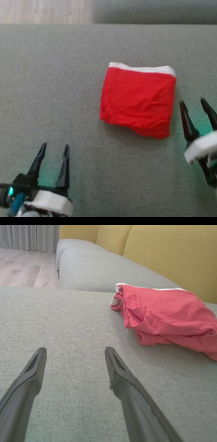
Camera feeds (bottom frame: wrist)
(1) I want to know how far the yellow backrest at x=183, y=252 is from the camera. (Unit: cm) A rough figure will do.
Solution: 89 centimeters
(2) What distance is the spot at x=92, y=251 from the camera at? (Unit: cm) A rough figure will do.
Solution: 118 centimeters
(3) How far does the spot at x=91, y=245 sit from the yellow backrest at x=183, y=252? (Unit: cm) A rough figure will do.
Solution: 111 centimeters
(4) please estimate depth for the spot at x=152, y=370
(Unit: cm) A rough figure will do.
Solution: 19 centimeters
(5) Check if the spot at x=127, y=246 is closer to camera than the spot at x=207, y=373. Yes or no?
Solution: no
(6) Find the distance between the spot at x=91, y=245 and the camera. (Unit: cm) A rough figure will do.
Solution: 166 centimeters
